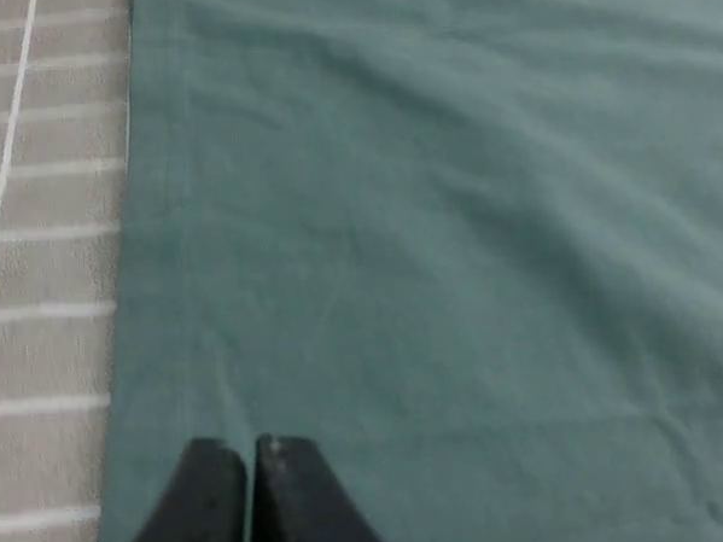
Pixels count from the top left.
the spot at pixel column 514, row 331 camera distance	0.33 m
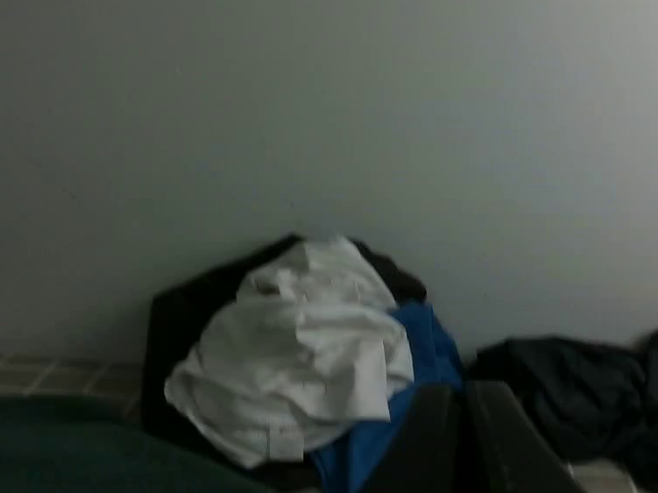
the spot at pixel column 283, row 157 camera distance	0.64 m
